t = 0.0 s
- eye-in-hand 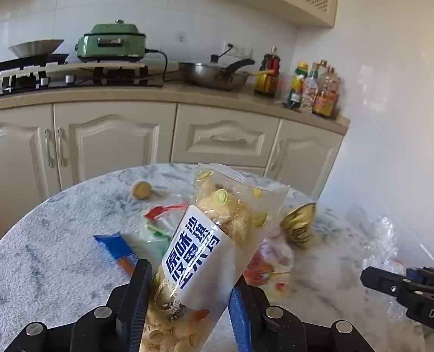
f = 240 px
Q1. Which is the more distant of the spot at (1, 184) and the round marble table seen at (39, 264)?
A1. The farther one is the spot at (1, 184).

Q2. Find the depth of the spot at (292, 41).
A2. I'd say 130.0 centimeters.

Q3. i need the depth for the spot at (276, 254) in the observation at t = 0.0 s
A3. Its depth is about 24.8 centimeters.

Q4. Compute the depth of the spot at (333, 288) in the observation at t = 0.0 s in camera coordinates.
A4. It's roughly 24.5 centimeters from the lens.

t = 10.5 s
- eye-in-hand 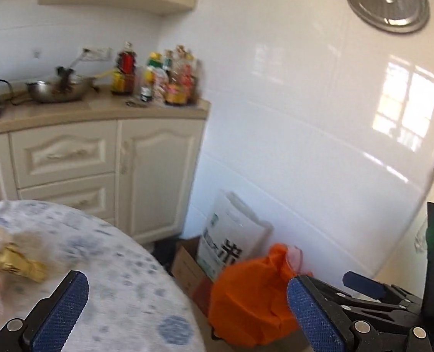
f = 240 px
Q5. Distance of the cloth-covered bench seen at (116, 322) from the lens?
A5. It's roughly 21.4 centimeters from the lens.

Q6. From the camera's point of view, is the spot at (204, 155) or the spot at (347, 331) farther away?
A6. That's the spot at (204, 155).

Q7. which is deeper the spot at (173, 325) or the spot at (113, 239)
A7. I think the spot at (113, 239).

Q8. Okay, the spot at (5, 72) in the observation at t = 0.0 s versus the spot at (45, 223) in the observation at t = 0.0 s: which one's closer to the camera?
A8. The spot at (45, 223) in the observation at t = 0.0 s is closer.

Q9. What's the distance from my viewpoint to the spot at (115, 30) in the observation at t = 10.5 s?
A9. I'd estimate 109.8 centimeters.

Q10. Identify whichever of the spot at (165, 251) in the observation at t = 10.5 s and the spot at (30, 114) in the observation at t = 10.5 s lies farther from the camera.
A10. The spot at (165, 251) in the observation at t = 10.5 s lies farther out.

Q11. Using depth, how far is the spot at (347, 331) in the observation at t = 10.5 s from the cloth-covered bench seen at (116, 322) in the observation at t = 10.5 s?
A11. They're about 24.3 centimeters apart.

